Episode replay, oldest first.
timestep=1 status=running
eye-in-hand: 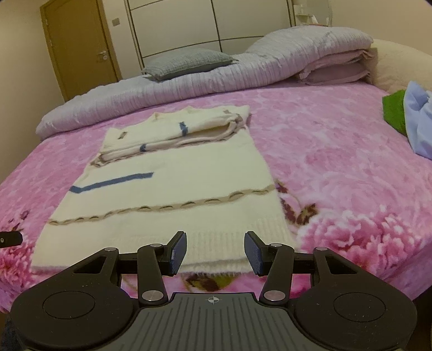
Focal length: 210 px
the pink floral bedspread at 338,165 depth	0.331 m
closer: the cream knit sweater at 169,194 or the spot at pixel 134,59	the cream knit sweater at 169,194
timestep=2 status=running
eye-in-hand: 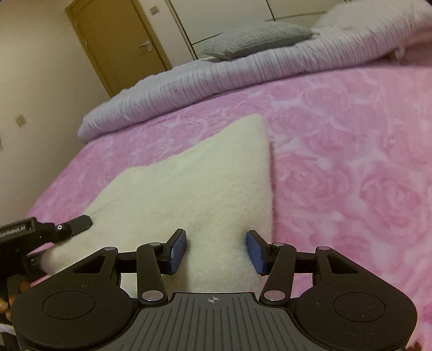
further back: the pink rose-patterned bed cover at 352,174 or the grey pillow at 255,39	the grey pillow
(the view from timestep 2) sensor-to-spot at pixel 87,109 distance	1.729 m
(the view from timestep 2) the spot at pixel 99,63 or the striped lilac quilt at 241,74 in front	the striped lilac quilt at 241,74
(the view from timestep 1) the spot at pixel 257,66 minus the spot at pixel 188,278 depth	0.566 m
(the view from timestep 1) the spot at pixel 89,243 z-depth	0.268 m
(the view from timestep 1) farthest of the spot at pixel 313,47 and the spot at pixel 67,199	the spot at pixel 313,47
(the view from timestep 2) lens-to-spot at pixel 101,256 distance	0.077 m
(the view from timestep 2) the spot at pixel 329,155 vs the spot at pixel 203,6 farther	the spot at pixel 203,6
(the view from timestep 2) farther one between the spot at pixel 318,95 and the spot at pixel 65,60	the spot at pixel 65,60
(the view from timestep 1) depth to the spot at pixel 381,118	0.478 m
